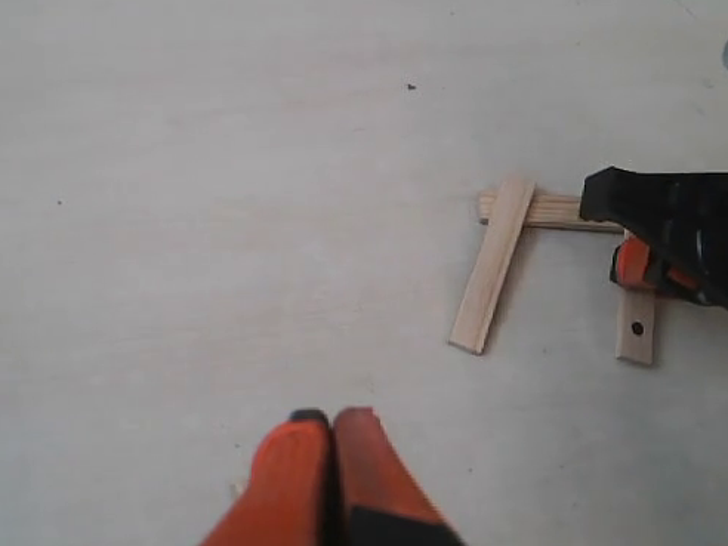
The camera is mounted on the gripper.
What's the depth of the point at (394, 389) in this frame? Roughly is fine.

15 in

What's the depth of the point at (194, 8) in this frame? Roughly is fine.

18 in

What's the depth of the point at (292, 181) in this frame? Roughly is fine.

16 in

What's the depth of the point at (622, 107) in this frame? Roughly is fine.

19 in

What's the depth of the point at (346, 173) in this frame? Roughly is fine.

17 in

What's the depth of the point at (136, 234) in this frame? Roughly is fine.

15 in

